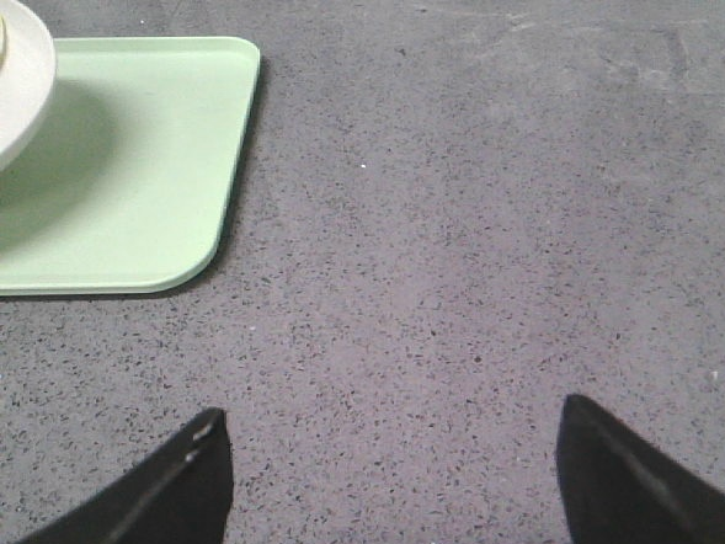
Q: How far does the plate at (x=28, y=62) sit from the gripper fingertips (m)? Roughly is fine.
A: 0.37
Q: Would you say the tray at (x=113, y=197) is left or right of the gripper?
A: left
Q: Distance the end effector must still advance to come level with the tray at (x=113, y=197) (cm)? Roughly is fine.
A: 28
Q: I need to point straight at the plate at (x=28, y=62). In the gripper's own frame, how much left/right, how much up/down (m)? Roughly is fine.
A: 0.22 left / 0.07 up
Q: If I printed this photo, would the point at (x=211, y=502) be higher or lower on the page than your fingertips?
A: lower
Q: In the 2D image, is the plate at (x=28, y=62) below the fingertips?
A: no
